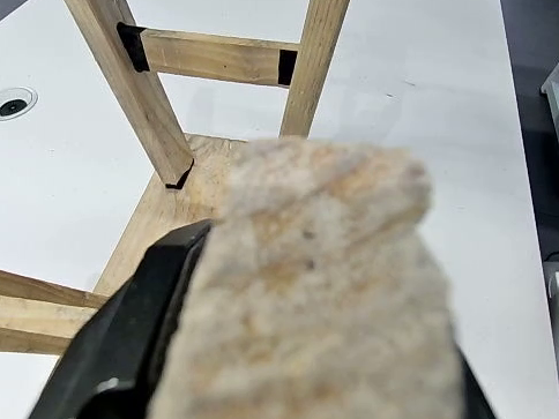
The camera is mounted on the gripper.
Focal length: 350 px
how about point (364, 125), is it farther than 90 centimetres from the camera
No.
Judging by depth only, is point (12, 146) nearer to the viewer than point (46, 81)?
Yes.
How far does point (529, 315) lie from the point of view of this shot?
Roughly 27.1 centimetres.
